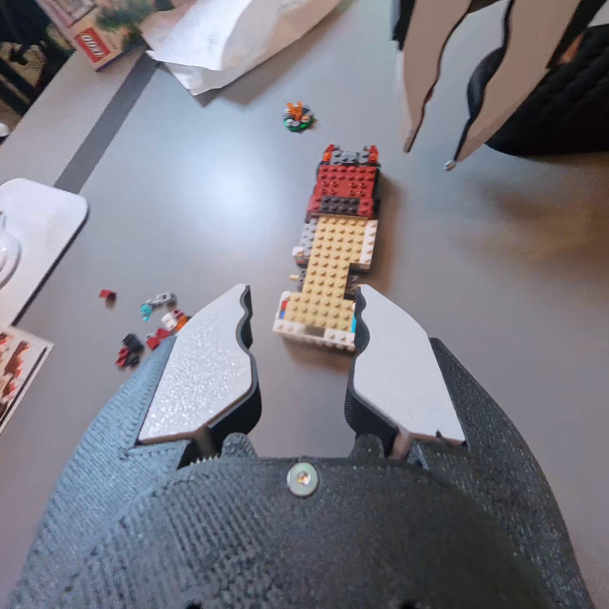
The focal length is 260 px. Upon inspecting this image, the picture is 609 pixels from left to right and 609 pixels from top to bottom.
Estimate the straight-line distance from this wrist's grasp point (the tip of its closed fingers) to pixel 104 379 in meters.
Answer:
0.215

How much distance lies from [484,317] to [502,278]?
0.035 metres

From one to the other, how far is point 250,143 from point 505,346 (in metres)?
0.314

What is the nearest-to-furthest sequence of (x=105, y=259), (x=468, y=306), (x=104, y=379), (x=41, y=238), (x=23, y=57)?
(x=468, y=306)
(x=104, y=379)
(x=105, y=259)
(x=41, y=238)
(x=23, y=57)

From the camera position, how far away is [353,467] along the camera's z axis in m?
0.052

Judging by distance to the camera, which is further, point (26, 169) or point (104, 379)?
point (26, 169)

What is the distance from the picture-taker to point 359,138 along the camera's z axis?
0.263m

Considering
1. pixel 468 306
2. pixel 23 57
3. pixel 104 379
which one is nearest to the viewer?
pixel 468 306

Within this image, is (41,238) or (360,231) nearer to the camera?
(360,231)

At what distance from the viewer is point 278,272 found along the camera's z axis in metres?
0.234

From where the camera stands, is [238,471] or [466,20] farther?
[466,20]

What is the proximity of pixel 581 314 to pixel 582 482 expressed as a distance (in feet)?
0.352

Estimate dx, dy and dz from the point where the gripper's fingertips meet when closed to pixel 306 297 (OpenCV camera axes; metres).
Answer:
(0.002, 0.004, 0.055)

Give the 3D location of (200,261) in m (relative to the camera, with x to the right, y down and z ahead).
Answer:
(-0.102, -0.042, 0.252)

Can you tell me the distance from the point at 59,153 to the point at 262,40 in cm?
30.4

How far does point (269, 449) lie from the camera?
0.190 meters

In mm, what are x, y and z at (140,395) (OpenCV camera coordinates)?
(-45, 25, 70)

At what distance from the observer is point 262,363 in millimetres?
211

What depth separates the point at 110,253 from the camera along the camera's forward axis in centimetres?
27.5

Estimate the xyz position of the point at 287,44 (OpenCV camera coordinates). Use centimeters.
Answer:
(-2.1, -33.2, 32.6)

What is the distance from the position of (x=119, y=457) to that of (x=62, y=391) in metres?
0.258

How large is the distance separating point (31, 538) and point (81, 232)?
11.19 inches

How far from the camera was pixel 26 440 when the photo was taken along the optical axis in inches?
8.88

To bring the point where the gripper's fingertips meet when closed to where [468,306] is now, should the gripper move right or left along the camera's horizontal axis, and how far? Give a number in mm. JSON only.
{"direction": "right", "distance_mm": 126}

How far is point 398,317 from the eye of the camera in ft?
0.334

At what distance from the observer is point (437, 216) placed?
0.729ft

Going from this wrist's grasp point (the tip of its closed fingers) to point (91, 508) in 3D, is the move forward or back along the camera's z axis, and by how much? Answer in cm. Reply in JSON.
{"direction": "back", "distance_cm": 9.6}
